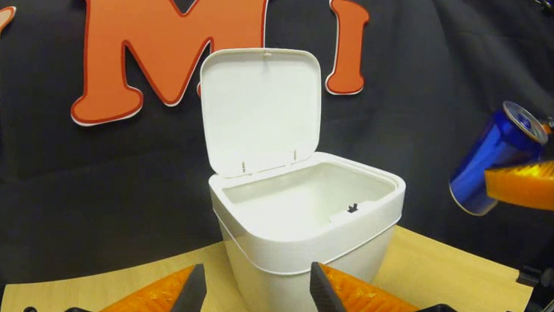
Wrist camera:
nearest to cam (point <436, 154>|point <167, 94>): Point <167, 94>
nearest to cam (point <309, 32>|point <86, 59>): Point <86, 59>
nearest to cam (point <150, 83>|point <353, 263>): Point <353, 263>
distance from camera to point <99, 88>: 279mm
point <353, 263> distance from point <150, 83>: 402mm
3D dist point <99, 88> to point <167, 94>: 116mm
